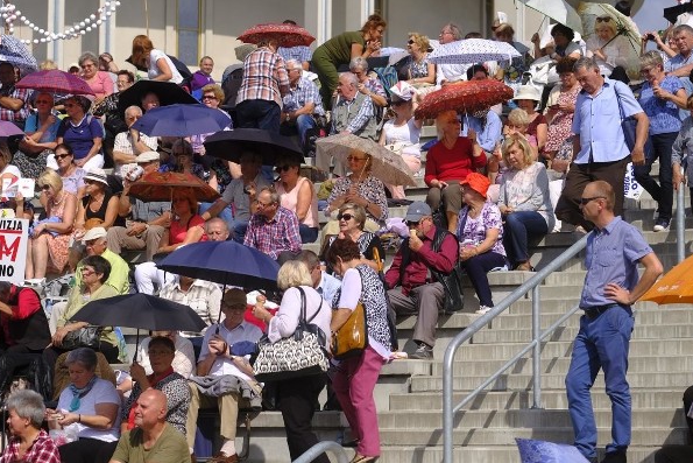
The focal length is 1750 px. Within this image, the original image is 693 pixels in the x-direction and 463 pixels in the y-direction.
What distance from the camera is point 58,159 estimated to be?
18.6 meters

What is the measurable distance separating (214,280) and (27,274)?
3755 millimetres

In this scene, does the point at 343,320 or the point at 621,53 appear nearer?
the point at 343,320

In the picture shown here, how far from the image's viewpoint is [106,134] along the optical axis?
20.0 m

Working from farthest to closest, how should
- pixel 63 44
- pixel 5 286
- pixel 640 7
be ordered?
pixel 640 7 → pixel 63 44 → pixel 5 286

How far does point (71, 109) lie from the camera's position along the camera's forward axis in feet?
64.5

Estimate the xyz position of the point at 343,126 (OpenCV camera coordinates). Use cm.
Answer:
(-4, -114, 1911)

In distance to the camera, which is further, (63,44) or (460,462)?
(63,44)

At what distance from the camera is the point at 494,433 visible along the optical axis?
12.6m

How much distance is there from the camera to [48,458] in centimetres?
1227

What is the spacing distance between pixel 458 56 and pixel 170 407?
9.15 meters

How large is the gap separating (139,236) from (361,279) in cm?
441

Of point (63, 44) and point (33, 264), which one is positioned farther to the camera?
point (63, 44)

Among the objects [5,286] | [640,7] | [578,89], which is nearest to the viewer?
[5,286]

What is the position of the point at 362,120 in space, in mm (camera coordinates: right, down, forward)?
(177, -1200, 19037)

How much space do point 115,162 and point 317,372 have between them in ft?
24.1

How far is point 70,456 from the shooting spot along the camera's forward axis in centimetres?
1284

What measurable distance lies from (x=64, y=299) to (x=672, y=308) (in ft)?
18.3

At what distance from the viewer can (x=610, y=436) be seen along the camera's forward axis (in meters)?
12.1

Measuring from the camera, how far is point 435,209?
16165mm

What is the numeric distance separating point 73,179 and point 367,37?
5034mm

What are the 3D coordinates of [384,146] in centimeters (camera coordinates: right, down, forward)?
(39, -87, 1790)

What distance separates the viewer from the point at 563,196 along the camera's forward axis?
15.3 meters
